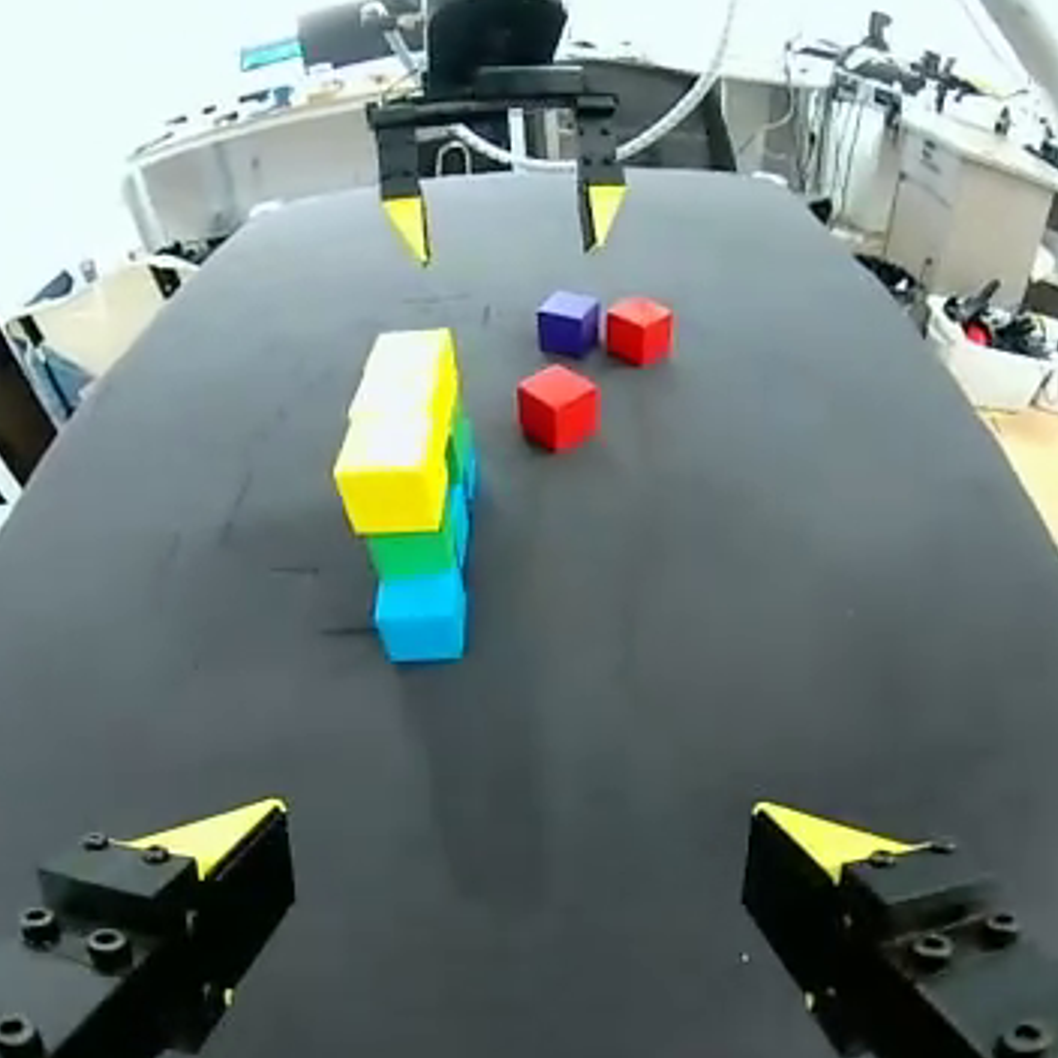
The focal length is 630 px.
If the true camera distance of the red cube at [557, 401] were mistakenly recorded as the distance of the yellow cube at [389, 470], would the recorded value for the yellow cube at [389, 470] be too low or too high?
Too high.

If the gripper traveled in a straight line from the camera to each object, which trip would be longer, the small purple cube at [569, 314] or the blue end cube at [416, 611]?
The small purple cube.

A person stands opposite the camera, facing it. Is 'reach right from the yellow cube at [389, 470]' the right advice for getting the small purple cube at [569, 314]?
No.

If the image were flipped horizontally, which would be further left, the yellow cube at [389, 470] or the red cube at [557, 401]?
The red cube.

